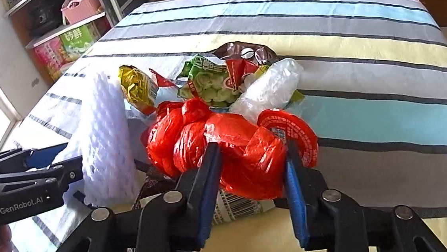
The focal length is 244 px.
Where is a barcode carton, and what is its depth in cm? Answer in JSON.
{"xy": [239, 208], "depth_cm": 13.7}
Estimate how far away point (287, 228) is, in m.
0.131
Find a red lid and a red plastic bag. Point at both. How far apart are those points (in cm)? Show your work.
Red lid: pixel (290, 132), depth ≈ 13.1 cm
Red plastic bag: pixel (234, 145), depth ≈ 11.3 cm
Gap in the image plane ≈ 3.0 cm
Depth gap = 13.1 - 11.3 = 1.8 cm
Total distance = sqrt(gap in the image plane^2 + depth gap^2) = sqrt(3.0^2 + 1.8^2) = 3.5 cm
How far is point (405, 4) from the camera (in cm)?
31.5
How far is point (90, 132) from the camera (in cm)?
15.2
